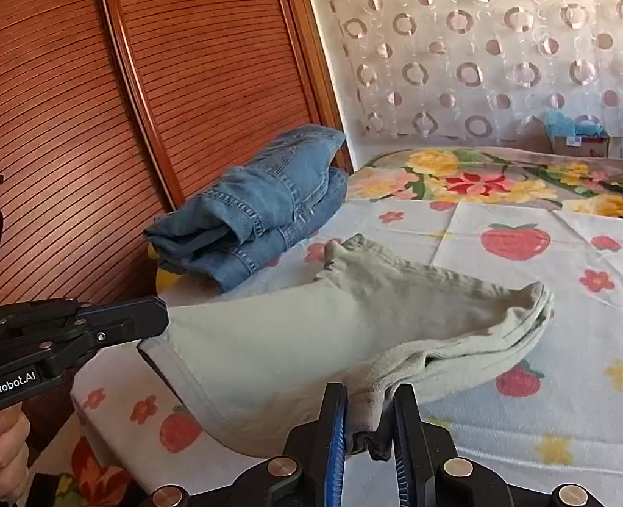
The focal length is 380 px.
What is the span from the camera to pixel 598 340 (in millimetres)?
243

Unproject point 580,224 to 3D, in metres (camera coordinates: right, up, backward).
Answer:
(0.328, 0.047, -0.389)

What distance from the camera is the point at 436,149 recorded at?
1.479 metres

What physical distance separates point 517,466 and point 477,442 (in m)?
0.034

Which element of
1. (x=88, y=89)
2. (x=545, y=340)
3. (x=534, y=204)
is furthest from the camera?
(x=534, y=204)

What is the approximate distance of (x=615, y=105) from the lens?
1.400 metres

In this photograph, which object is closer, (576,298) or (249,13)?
(576,298)

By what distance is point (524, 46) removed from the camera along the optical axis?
1559 millimetres

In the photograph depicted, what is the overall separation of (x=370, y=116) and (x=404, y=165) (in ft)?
3.597

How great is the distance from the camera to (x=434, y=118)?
2.095 meters

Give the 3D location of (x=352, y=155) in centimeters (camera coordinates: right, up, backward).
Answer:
(26.5, 67.2, -254.2)

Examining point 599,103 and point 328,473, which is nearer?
point 328,473

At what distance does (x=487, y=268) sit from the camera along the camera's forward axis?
0.374 meters

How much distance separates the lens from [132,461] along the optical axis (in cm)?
27.8

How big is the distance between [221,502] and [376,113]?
96.73 inches

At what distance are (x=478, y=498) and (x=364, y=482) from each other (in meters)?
0.189

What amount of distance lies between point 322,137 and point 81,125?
628mm

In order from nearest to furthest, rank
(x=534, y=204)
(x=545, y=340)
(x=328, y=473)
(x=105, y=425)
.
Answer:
(x=328, y=473), (x=545, y=340), (x=105, y=425), (x=534, y=204)

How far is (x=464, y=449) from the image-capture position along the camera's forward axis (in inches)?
8.43

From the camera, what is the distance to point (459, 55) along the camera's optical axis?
5.902ft

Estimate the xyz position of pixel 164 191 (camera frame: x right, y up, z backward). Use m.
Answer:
(-0.400, 0.176, -0.977)

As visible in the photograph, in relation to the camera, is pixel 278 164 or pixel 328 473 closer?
pixel 328 473

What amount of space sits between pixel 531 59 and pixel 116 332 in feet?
7.024
